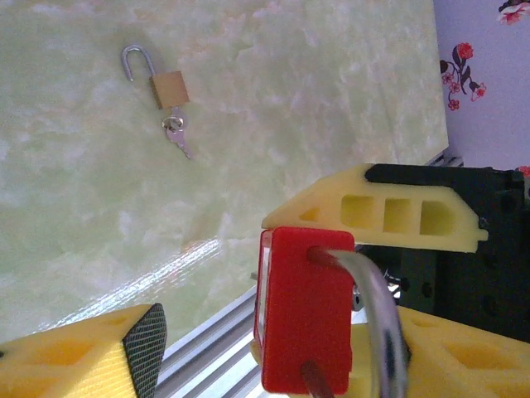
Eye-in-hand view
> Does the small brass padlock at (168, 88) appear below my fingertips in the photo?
No.
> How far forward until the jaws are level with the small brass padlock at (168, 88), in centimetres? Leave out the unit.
18.6
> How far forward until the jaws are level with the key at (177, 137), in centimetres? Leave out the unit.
18.3
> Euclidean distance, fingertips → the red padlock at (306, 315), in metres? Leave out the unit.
0.022
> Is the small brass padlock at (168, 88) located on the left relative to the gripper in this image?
Yes.
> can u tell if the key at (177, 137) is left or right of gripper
left
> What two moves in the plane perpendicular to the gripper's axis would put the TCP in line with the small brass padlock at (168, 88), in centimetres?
left 7.8 and up 2.5
